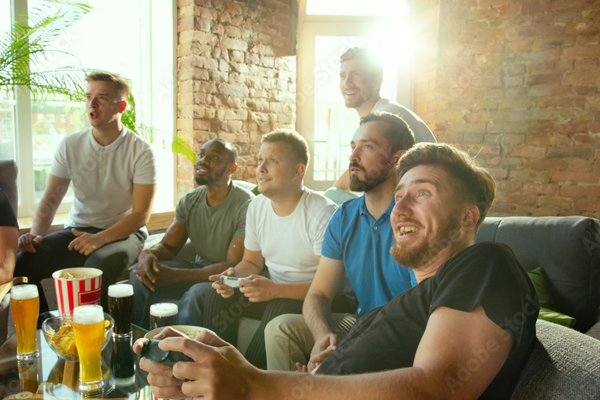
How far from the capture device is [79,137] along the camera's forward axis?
9.55 feet

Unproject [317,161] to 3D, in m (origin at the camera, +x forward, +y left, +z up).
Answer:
(4.80, -0.14, 0.32)

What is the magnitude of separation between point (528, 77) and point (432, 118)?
2.45 ft

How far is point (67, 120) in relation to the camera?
3.55 metres

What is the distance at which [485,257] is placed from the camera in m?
0.95

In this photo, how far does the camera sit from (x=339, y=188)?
3.31m

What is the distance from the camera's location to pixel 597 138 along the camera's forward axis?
3905mm

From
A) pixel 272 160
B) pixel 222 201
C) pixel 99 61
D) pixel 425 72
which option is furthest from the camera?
pixel 425 72

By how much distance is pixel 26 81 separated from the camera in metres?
2.89

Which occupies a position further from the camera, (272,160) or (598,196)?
(598,196)

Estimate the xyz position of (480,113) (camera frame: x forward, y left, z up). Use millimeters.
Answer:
(4260, -1329, 638)

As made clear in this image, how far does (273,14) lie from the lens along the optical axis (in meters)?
4.24

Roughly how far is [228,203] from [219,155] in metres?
0.25

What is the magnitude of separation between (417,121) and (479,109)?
5.82 feet

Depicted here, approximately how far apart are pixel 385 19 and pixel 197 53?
1.70m

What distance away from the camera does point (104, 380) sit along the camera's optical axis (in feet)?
4.84

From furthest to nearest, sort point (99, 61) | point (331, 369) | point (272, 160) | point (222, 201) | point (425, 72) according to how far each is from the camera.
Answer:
point (425, 72) > point (99, 61) > point (222, 201) > point (272, 160) > point (331, 369)

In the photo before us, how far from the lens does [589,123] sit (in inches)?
154

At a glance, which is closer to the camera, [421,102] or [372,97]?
[372,97]

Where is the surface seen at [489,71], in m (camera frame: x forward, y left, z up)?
(4.21, -1.37, 0.93)

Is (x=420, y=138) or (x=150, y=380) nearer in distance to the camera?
(x=150, y=380)

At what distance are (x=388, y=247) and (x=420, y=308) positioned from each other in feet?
2.60

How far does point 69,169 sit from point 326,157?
7.88ft
